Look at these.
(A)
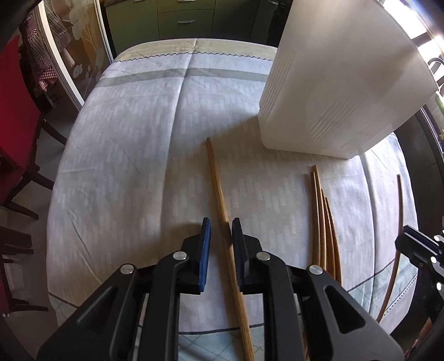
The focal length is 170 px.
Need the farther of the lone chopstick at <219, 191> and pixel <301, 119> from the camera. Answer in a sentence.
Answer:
Checking the lone chopstick at <219, 191> against pixel <301, 119>, the farther from the camera turns out to be the lone chopstick at <219, 191>.
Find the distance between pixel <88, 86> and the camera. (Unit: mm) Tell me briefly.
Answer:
Looking through the camera, pixel <88, 86> is about 598mm away.
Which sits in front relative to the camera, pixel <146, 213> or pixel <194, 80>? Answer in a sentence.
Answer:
Comparing pixel <146, 213> with pixel <194, 80>, the nearer to the camera is pixel <146, 213>.
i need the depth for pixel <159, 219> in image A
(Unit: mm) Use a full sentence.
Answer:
The distance between the camera and pixel <159, 219> in image A comes out to 128mm.
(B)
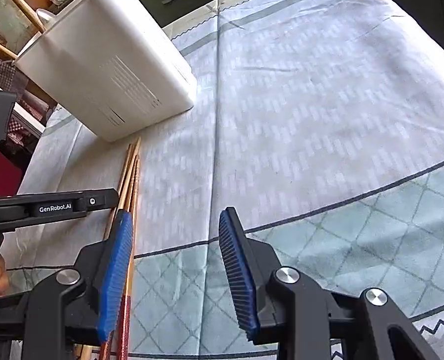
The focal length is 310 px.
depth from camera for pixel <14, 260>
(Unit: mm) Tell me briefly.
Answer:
The range from the camera to pixel <14, 260> is 333mm.
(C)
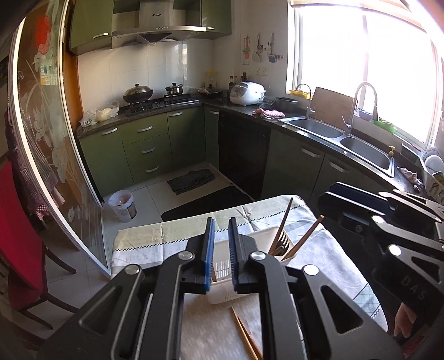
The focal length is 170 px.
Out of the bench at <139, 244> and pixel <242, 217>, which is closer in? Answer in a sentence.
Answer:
Out of the bench at <139, 244> and pixel <242, 217>, closest to the camera is the bench at <139, 244>.
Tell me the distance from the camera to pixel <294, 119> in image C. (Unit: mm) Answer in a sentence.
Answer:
Relative to the camera, pixel <294, 119> in image C sits at a depth of 1112mm.
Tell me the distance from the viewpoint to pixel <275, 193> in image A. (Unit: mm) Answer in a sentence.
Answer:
As far as I can tell, pixel <275, 193> in image A is 145mm from the camera.
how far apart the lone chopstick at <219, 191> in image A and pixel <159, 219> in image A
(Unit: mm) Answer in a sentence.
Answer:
From the lone chopstick at <219, 191> in image A to pixel <159, 219> in image A it is 54mm.
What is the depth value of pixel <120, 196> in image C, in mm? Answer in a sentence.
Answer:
As far as I can tell, pixel <120, 196> in image C is 1376mm from the camera.
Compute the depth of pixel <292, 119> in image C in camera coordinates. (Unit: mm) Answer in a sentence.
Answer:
As far as I can tell, pixel <292, 119> in image C is 1103mm from the camera.
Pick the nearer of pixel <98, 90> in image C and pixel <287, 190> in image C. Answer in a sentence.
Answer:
Of pixel <98, 90> in image C and pixel <287, 190> in image C, the camera is closer to pixel <287, 190> in image C.
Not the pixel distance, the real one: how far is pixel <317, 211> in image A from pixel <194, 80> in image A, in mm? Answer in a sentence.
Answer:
In the real scene, pixel <317, 211> in image A and pixel <194, 80> in image A are separated by 206mm, point to point.
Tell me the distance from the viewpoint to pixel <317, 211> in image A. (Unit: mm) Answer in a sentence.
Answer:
Pixel <317, 211> in image A has a depth from the camera of 142mm.
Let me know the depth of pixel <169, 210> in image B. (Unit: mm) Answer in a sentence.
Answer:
The z-distance from the camera to pixel <169, 210> in image B is 255mm.
